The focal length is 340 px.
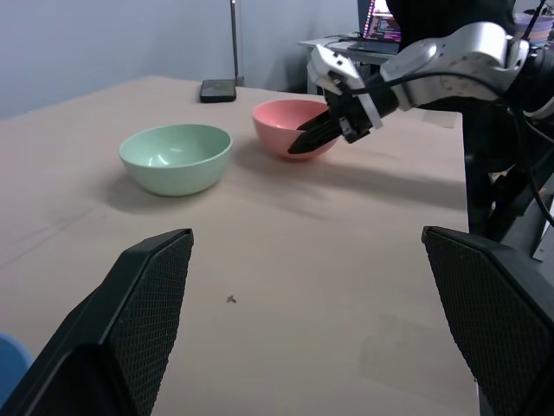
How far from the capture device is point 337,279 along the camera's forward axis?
293 mm

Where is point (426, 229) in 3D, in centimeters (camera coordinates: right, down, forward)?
(4.4, 0.6, 10.0)

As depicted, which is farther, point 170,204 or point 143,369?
point 170,204

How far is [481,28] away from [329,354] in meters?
0.34

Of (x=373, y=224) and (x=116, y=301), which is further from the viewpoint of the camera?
(x=373, y=224)

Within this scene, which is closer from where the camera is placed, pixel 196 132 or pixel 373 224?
pixel 373 224

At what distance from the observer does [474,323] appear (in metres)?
0.08

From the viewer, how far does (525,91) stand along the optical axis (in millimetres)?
334

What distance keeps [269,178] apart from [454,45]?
24.6 cm

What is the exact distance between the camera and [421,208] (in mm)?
385

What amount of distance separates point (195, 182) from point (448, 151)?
0.38 m

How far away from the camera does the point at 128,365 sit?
0.200 ft

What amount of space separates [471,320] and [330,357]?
0.17 m

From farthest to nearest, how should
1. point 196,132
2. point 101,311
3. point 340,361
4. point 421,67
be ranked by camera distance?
point 196,132 > point 421,67 > point 340,361 > point 101,311

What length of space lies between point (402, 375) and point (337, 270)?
0.10 metres

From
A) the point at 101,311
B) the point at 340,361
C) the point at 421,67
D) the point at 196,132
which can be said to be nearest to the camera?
the point at 101,311

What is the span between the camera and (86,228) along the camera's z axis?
14.10 inches

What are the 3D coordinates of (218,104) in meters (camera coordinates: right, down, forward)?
(-0.127, -0.225, 0.735)

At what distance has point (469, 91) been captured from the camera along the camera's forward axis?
354 mm

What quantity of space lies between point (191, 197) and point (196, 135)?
0.10 metres

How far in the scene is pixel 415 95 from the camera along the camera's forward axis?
0.38 metres

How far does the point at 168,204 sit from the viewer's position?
1.281 feet

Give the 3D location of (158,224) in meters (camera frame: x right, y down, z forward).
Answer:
(-0.125, 0.017, 0.360)
